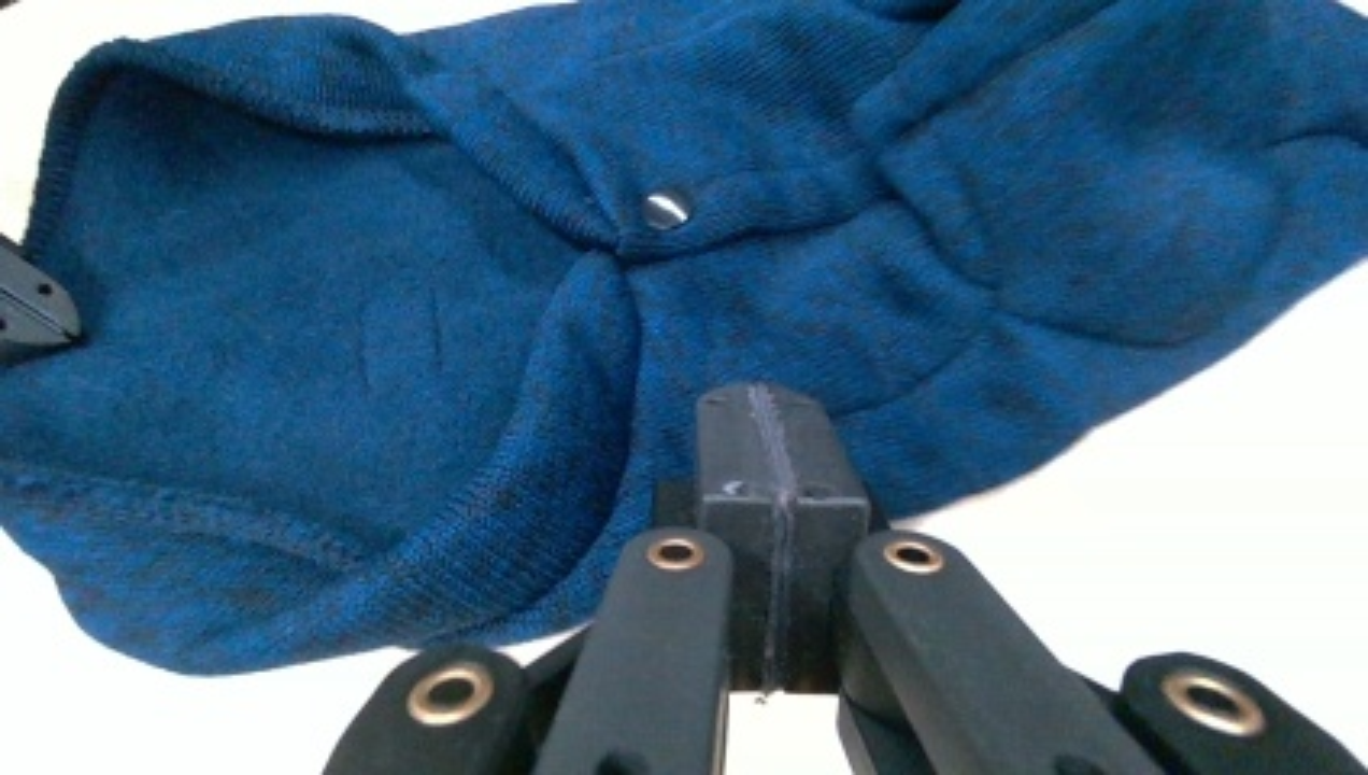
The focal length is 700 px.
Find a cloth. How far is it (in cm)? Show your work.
Location: (401, 324)
Opposite edges: (44, 356), (1310, 289)
Size in pixels = sqrt((1310 - 44)**2 + (356 - 289)**2) = 1268 px
True size ~ 30.5 cm
Distance from the camera = focal length * true size / size in pixels = 700 * 30.5 / 1268 = 16.8 cm
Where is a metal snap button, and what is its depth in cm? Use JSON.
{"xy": [666, 205], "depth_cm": 18.0}
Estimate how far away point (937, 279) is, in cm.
16.8
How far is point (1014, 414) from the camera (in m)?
0.157
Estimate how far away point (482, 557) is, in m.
0.121
